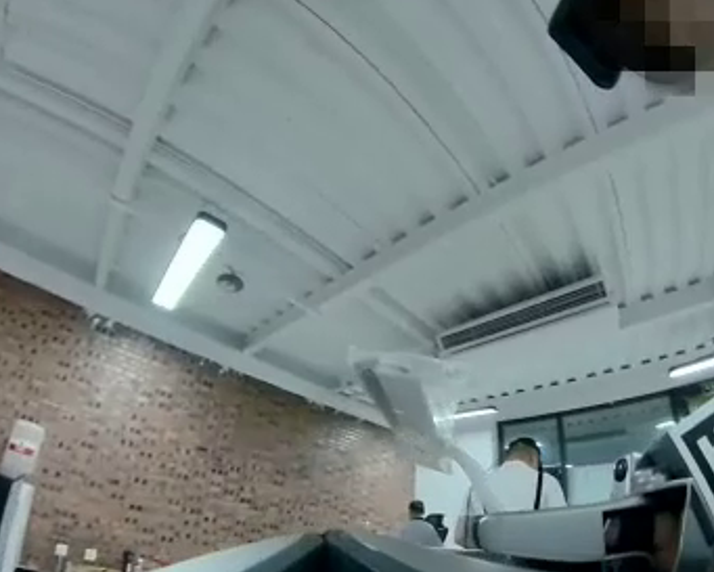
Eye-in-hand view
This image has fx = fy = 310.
- Figure out whether the surface at (308, 139) or the surface at (220, 394) is nearer the camera. Answer in a sentence.
- The closer one is the surface at (308, 139).
- Find the depth of the surface at (141, 432). Tell me briefly.
- 3.43 metres from the camera.
- At what distance from the camera does the surface at (199, 112) appear? Tell me briefly.
- 2.39 metres, roughly.
- Could you estimate how far the surface at (560, 216) is from the camera? Answer in a sentence.
- It's 2.91 metres away.
- Distance of the surface at (369, 501) from the lens? Tell me briefly.
- Around 5.61 metres.
- distance camera the surface at (109, 319)
Tell me briefly.
- Looks like 3.86 metres.
- Any idea how far the surface at (560, 216) is from the surface at (109, 319)? Tell me briefly.
- About 5.69 metres, straight-line.
